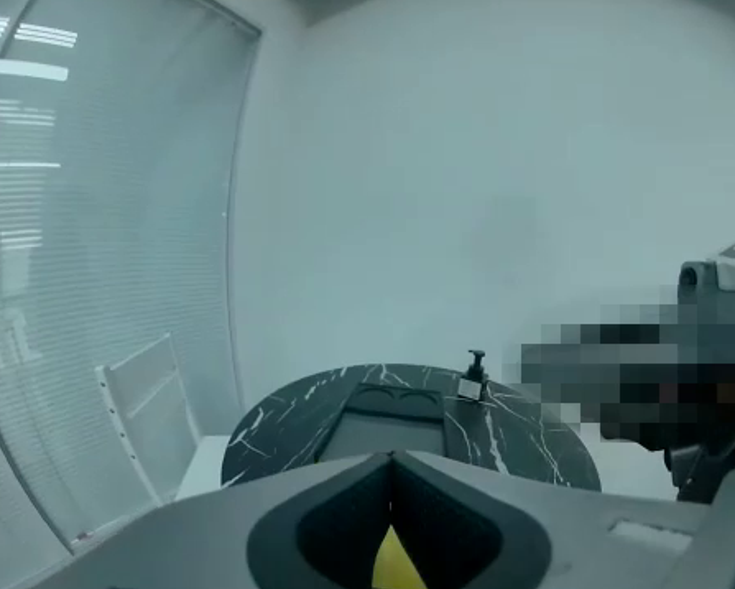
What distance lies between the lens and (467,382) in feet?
1.994

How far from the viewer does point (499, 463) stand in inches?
14.36

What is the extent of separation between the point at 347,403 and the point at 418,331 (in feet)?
1.673

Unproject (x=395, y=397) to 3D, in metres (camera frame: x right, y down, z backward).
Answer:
(0.057, 0.218, -0.495)

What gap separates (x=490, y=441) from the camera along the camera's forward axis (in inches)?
16.94

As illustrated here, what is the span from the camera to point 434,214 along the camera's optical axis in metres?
0.883

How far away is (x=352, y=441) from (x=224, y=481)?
0.778 feet

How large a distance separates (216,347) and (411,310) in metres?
0.948

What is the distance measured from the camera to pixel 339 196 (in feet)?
3.431

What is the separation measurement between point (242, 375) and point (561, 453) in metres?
1.439

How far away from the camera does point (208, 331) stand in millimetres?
1074

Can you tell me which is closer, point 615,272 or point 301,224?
point 615,272

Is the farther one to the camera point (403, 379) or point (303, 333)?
point (303, 333)

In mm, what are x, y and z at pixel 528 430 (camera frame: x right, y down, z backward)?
(373, 311, -452)

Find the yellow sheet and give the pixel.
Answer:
(398, 563)

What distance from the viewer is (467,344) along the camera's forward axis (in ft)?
2.738

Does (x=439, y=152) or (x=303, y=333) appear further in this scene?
(x=303, y=333)

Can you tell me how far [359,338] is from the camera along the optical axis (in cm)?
101.3
